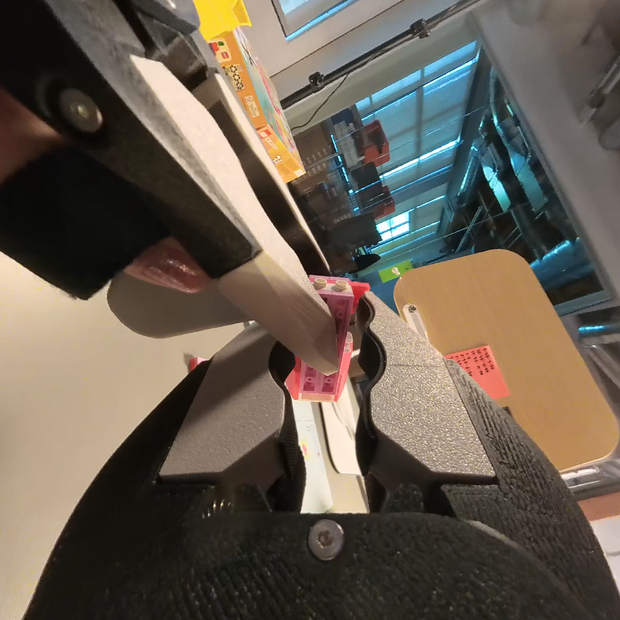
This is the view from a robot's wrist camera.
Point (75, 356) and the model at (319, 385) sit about 115 mm from each other.
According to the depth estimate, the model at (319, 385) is 130 mm from the camera.
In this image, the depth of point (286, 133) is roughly 632 mm.
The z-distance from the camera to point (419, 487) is 60 mm.
